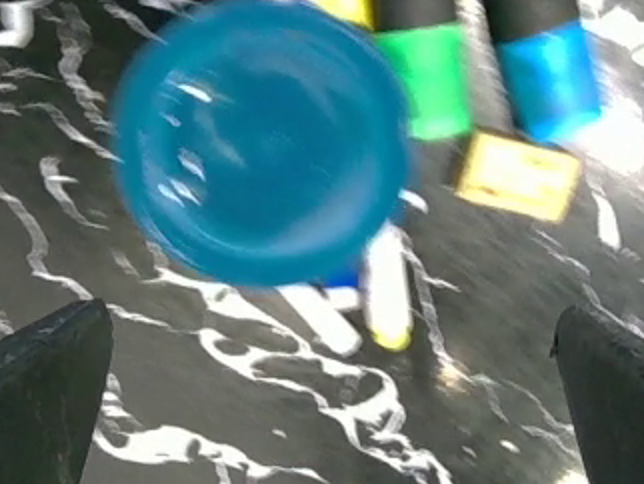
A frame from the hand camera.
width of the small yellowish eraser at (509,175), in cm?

Somewhere near 2.2 centimeters.

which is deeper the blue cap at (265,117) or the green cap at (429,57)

The more distant is the green cap.

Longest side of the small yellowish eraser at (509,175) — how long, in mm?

It measures roughly 37 millimeters.

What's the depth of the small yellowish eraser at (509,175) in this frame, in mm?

245 millimeters.

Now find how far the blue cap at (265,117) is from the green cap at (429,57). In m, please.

About 0.082 meters.

